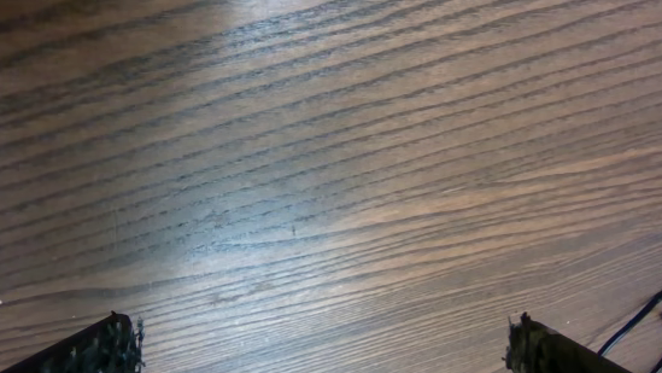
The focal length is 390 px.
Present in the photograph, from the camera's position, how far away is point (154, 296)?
0.173 metres

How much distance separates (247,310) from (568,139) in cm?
18.7

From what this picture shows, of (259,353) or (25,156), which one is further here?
(259,353)

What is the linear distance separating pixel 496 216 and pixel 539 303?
3.91 inches

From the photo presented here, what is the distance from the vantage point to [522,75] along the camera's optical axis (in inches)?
6.97

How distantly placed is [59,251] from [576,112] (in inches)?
9.56

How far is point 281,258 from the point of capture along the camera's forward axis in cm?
18.5

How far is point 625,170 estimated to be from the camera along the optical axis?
0.752ft

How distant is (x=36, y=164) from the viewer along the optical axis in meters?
0.135

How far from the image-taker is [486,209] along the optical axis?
0.687ft

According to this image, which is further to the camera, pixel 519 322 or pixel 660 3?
pixel 519 322

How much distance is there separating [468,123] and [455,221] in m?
0.054

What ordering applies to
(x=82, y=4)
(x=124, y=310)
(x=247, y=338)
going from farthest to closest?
(x=247, y=338) > (x=124, y=310) > (x=82, y=4)

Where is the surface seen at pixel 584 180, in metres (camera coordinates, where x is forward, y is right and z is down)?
(0.223, 0.145, -0.003)

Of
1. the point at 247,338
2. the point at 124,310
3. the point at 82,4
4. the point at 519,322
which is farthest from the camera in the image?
the point at 519,322

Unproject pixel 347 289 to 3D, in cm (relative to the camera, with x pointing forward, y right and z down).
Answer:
(20.7, 0.9, 5.4)

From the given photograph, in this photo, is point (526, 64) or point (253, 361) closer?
point (526, 64)

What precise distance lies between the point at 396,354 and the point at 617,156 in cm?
17.5

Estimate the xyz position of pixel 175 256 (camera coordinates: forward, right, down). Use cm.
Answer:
(16.7, -6.7, 3.0)

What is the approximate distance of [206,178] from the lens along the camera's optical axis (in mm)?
155

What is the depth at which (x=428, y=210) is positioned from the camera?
198mm

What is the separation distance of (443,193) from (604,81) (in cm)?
9.6

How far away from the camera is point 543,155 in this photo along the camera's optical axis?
0.203m
